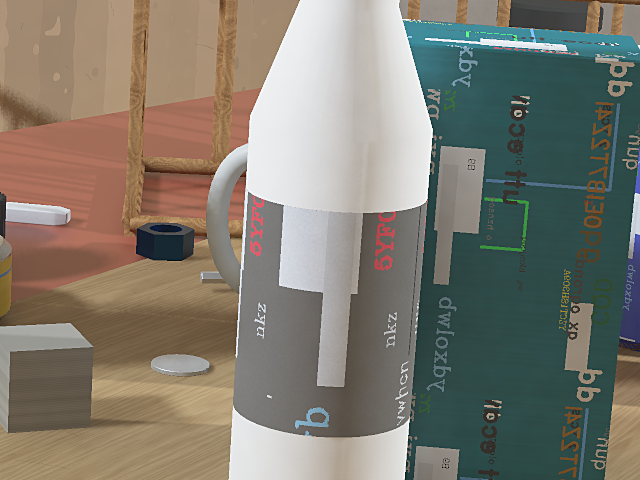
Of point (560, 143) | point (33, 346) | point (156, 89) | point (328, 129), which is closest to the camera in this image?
point (328, 129)

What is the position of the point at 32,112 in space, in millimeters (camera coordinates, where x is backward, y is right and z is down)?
(-1457, -209, -93)

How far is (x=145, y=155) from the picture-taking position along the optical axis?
4.156ft

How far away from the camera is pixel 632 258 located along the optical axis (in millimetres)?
897

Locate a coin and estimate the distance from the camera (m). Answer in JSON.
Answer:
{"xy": [180, 365], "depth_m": 0.838}

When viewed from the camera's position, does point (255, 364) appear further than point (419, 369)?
No

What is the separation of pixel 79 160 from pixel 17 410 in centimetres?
50.4

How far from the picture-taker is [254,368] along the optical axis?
2.149 feet

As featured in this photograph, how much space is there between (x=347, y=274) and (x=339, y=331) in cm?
1.9

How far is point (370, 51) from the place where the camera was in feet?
2.067

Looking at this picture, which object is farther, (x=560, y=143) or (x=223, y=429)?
(x=223, y=429)

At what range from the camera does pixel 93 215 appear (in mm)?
1101

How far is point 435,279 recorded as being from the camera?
69.6cm

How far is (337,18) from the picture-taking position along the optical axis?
0.630 m

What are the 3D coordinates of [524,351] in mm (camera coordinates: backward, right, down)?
(-700, 71, 39)

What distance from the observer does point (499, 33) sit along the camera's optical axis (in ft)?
2.351

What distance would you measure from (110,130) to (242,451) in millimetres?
698

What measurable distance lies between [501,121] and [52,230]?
433 mm
